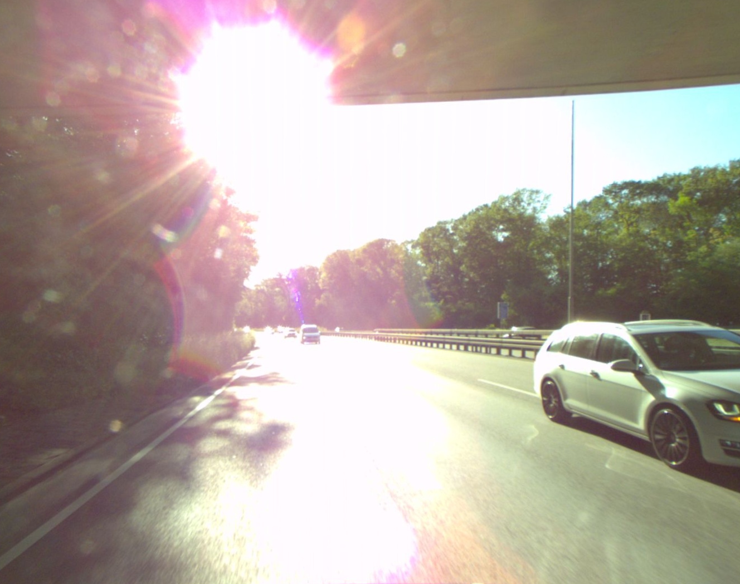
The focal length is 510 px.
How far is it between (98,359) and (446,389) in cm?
918

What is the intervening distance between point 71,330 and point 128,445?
7984 millimetres

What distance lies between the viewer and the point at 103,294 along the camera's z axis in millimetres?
16698

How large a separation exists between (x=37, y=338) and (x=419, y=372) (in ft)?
39.2

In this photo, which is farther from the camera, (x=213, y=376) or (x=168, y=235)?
(x=168, y=235)

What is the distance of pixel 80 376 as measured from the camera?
1171 cm

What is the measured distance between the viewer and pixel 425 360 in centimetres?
2224

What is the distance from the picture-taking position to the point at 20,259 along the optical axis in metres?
13.3

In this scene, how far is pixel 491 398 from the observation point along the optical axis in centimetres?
1124

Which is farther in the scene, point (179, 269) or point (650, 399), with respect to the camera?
point (179, 269)

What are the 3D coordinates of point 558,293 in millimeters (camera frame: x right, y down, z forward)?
(28354, 534, 83858)

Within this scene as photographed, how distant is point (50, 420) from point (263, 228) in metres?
36.2

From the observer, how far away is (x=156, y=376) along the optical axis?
12491mm

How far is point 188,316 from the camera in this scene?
35.0 metres

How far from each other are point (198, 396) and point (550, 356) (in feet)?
27.5

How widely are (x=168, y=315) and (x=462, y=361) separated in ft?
58.4

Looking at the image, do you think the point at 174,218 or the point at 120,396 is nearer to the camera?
the point at 120,396

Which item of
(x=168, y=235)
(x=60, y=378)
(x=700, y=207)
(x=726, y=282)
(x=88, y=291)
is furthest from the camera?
(x=700, y=207)

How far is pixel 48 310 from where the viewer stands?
1479 cm

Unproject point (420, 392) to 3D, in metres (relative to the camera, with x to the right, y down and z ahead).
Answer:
(1.10, 2.46, 12.28)

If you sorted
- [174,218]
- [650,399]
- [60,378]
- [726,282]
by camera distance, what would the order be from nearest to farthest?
[650,399] < [60,378] < [174,218] < [726,282]

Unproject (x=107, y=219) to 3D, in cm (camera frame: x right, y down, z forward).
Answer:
(-881, -239, 1601)

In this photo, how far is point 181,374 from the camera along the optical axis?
1303cm
